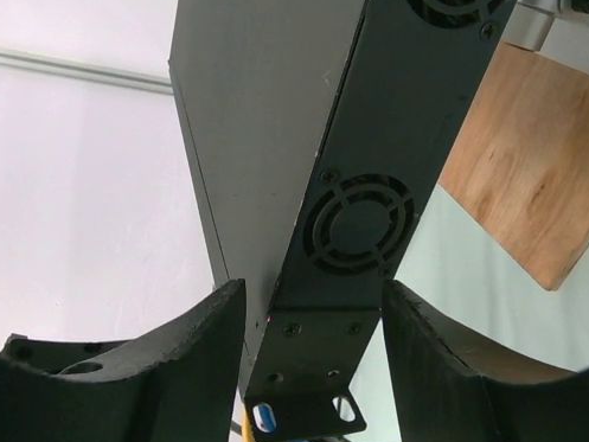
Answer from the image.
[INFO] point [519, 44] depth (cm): 35.3
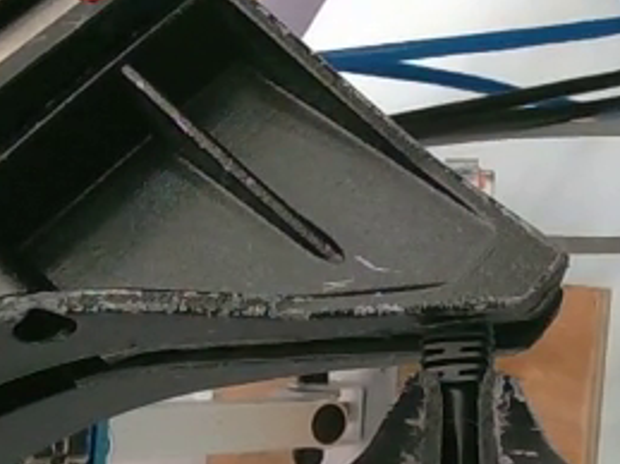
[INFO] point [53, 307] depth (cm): 14.9
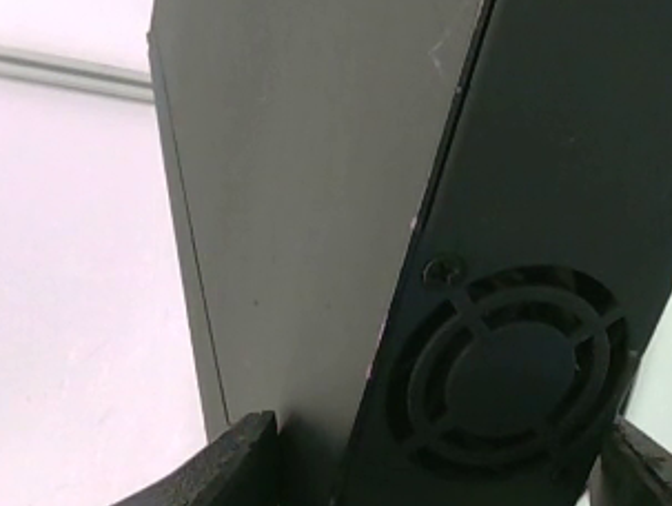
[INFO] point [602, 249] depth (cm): 11.3
